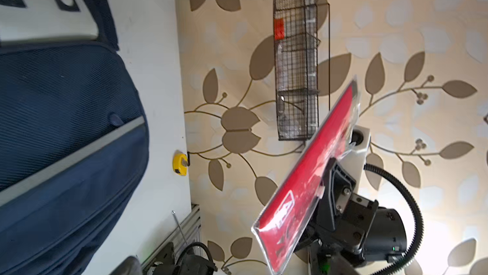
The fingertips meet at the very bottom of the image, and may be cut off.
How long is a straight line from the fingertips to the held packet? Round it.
10 centimeters

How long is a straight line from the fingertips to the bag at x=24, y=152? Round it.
22 centimeters

